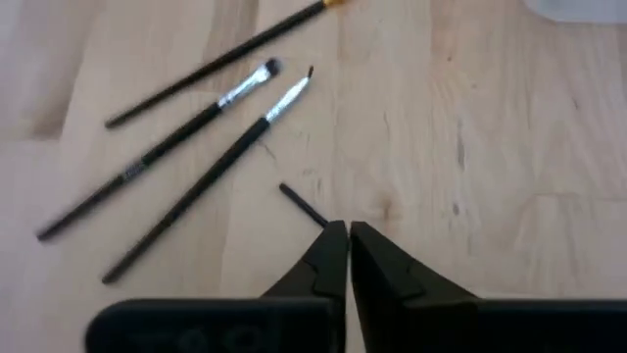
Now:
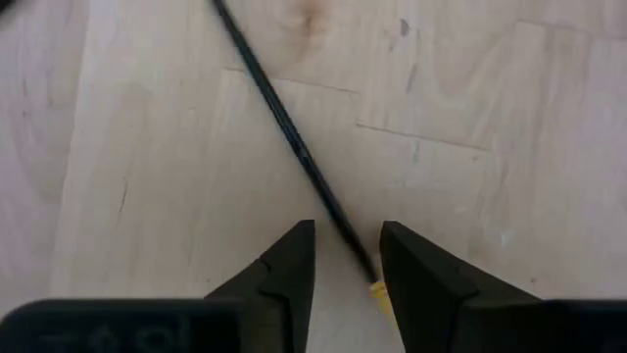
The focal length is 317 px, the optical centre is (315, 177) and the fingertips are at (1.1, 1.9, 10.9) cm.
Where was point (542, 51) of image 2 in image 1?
[558, 214]
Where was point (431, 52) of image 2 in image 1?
[479, 225]
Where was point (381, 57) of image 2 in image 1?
[444, 232]
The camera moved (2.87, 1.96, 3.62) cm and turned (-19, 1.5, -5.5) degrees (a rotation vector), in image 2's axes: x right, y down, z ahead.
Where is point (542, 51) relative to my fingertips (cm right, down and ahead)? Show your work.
Match in image 1: (558, 214)
Lens distortion: small
Without the rotation = (558, 214) rotated by (19, -1.5, 5.5) degrees = (547, 131)
Disparity in y = 131 − 51 = 80 px
Pixels from centre = 131 − 177 = -46 px
Depth = (focal length × move down − pixels from centre × move ahead) ÷ disparity = (317 × 1.96 − (-46) × 3.62) ÷ 80 = (621.32 − (-166.52)) ÷ 80 = 787.84 ÷ 80 = 9.8 cm
Right of the camera ≈ 7.2 cm
Down from the camera ≈ -4.0 cm
Offset = (right, down, depth) − fingertips = (7.2, -4.0, 9.8) − (1.1, 1.9, 10.9) = (6.1, -5.9, -1.1) cm
If I closed now, would that point be between the fingertips? no
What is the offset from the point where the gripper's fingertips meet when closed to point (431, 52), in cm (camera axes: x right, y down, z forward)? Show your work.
Match in image 1: (479, 225)
Lens distortion: small
Without the rotation = (479, 225) rotated by (19, -1.5, 5.5) degrees = (468, 134)
Disparity in y = 134 − 52 = 82 px
Pixels from centre = 134 − 177 = -43 px
Depth = (focal length × move down − pixels from centre × move ahead) ÷ disparity = (317 × 1.96 − (-43) × 3.62) ÷ 82 = (621.32 − (-155.66)) ÷ 82 = 776.98 ÷ 82 = 9.5 cm
Right of the camera = (x − centre x) × depth ÷ focal length = (431 − 315) × 9.5 ÷ 317 = 3.5 cm
Down from the camera = (y − centre y) × depth ÷ focal length = (52 − 177) × 9.5 ÷ 317 = -3.7 cm
Offset = (right, down, depth) − fingertips = (3.5, -3.7, 9.5) − (1.1, 1.9, 10.9) = (2.4, -5.6, -1.4) cm
If I closed now, would that point be between the fingertips? no
